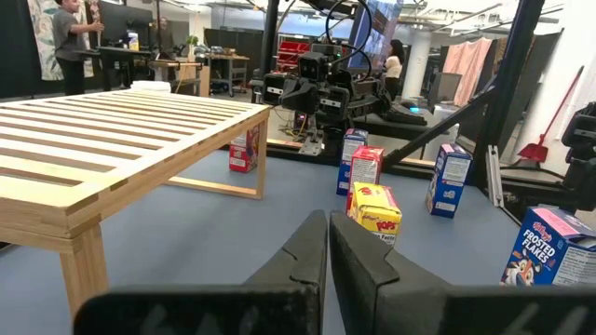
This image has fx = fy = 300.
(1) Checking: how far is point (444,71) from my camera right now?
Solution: 4.9 m
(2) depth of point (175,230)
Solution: 0.4 m
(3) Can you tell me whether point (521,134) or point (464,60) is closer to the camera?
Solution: point (521,134)
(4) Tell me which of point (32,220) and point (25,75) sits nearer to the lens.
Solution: point (32,220)
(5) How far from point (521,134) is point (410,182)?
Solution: 4.1 m
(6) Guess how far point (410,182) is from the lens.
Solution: 0.7 m
